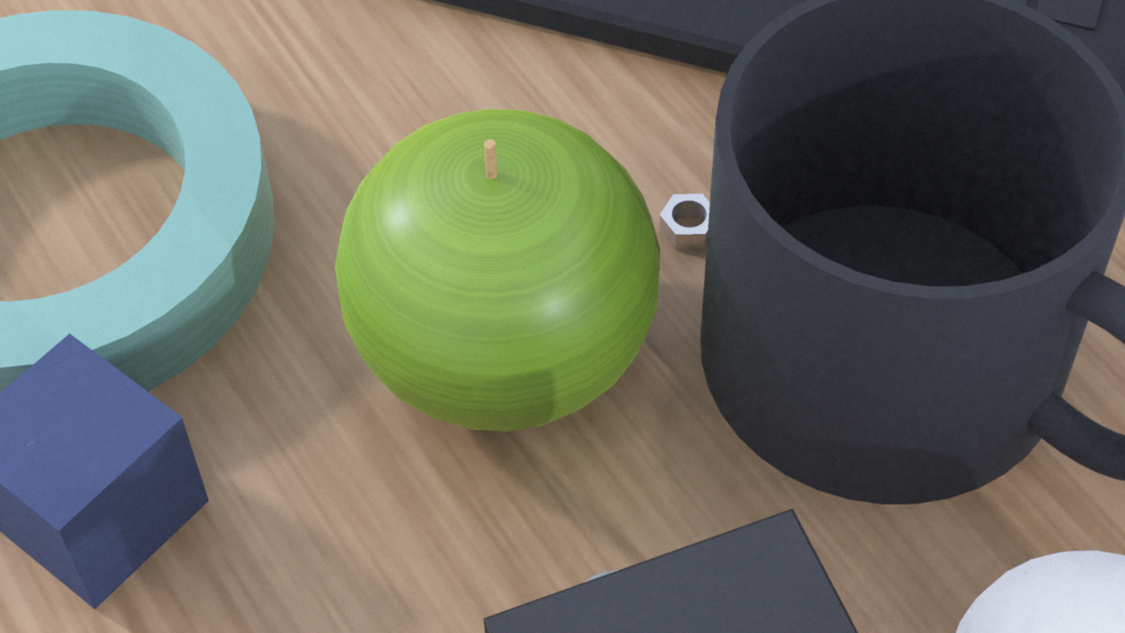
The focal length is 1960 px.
[INFO] depth to the nut at (682, 210): 50.0 centimeters.
[INFO] the surface at (99, 351) distance from viewpoint: 45.4 centimeters.
[INFO] the block at (92, 470) depth from viewpoint: 42.0 centimeters.
[INFO] depth to the surface at (664, 273): 49.2 centimeters.
[INFO] distance between the surface at (906, 494) and the surface at (1000, 616): 6.8 centimeters.
[INFO] d(the block at (92, 470), the nut at (682, 210)): 16.5 centimeters.
